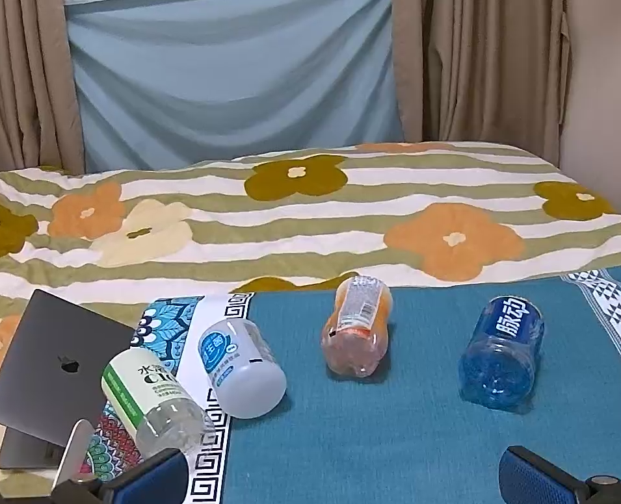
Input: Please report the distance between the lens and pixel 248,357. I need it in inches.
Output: 15.2
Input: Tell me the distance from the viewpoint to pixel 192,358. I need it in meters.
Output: 0.478
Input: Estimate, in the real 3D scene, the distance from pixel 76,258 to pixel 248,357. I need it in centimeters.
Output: 87.4
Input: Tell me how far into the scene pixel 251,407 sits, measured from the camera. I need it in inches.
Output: 15.4
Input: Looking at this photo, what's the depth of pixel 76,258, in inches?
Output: 42.7
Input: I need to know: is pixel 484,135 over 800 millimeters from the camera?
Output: Yep
